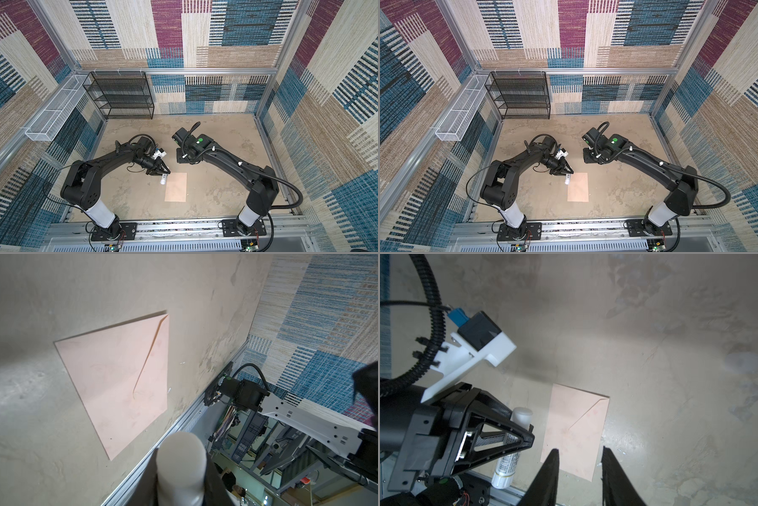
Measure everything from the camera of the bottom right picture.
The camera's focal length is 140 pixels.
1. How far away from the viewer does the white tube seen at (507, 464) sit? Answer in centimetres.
17.4
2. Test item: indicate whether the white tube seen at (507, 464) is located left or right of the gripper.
left
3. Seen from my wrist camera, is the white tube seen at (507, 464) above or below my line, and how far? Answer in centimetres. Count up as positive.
-8.0
